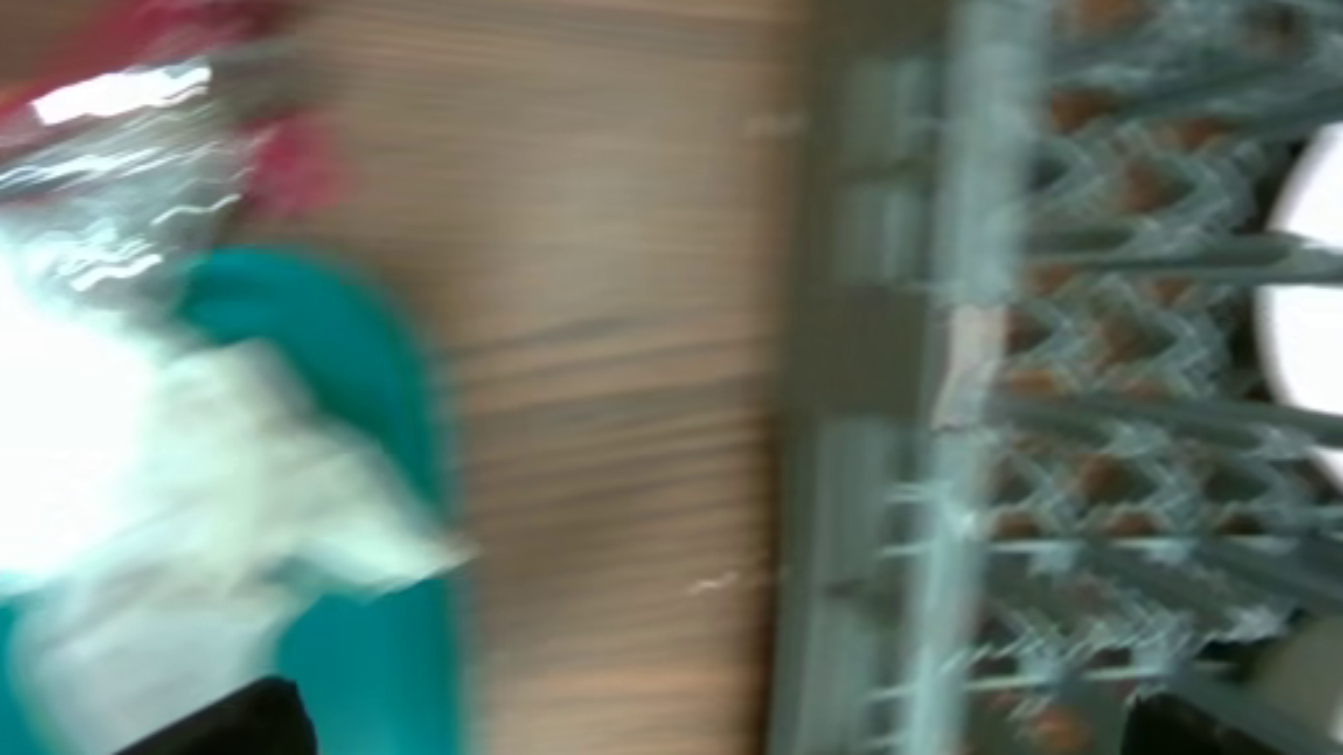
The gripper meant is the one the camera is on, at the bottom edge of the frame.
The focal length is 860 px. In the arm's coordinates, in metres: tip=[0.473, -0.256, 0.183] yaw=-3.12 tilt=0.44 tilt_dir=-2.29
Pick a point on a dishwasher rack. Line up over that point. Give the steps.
Dishwasher rack: at (1068, 522)
Spot straight below the gripper: (540, 450)
Gap right in the image: about 0.192 m
Gap up in the image: about -0.032 m
Image right, in the arm's axes = (cos(yaw), sin(yaw)) = (cos(-3.12), sin(-3.12)) = (-1.000, -0.022)
Image up, in the arm's axes = (-sin(yaw), cos(yaw)) = (0.022, -1.000)
Move = gap right * image right + gap up * image up = 0.192 * (-1.000, -0.022) + (-0.032) * (0.022, -1.000) = (-0.193, 0.028) m
Goal = tip + move = (0.473, -0.256) + (-0.193, 0.028) = (0.280, -0.228) m
Distance to move = sqrt((-0.193)^2 + 0.028^2) = 0.195 m
Lined up before moving (within 0.02 m)? 0.195 >= 0.02, so no
